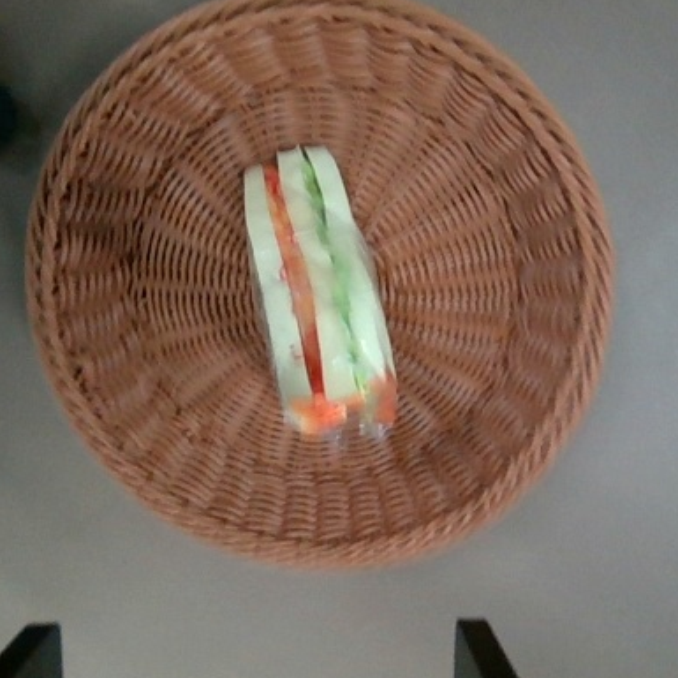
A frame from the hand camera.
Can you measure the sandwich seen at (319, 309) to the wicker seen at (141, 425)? 15.2 cm.
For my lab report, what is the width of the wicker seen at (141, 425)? 29.1 cm.
